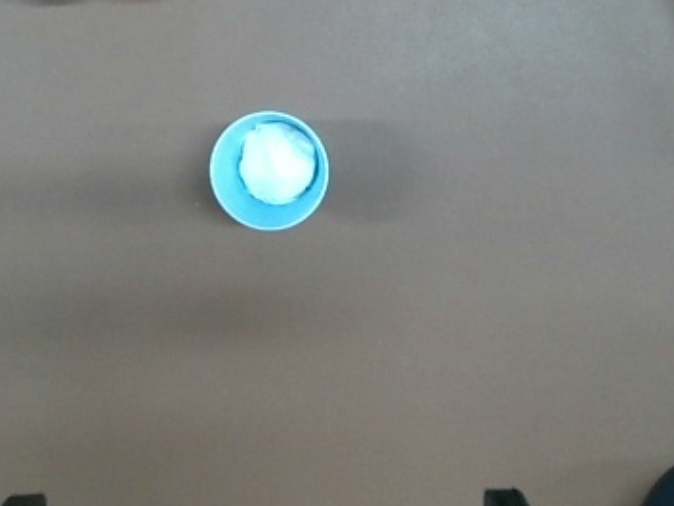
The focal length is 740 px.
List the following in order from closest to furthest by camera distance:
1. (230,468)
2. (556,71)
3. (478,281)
1. (556,71)
2. (478,281)
3. (230,468)

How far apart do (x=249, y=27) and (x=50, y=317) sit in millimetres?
275

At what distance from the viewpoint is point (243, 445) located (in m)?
0.60

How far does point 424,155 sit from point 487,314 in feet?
0.43

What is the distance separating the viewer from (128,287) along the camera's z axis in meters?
0.57

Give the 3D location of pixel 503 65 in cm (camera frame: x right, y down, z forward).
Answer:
(12.0, -13.5, 53.3)

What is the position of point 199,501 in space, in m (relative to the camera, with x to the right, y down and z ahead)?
(-0.114, 0.206, 0.615)

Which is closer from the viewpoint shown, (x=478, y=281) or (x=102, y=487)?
(x=478, y=281)

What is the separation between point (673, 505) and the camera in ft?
1.87

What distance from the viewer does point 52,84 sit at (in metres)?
0.54

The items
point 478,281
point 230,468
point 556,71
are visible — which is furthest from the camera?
point 230,468

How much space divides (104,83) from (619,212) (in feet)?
1.30

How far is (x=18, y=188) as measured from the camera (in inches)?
22.00

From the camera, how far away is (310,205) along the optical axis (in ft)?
1.67

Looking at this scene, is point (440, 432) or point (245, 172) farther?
point (440, 432)

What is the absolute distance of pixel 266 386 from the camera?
0.59 meters

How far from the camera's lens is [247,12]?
52.7 centimetres

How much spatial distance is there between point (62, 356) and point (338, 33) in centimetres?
33.3

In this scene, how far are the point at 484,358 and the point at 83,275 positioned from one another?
320mm

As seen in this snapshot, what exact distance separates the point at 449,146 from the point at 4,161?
337mm

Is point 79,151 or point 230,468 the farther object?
point 230,468

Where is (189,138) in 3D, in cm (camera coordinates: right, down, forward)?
(-11.0, -8.6, 54.8)

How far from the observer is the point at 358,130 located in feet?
1.79
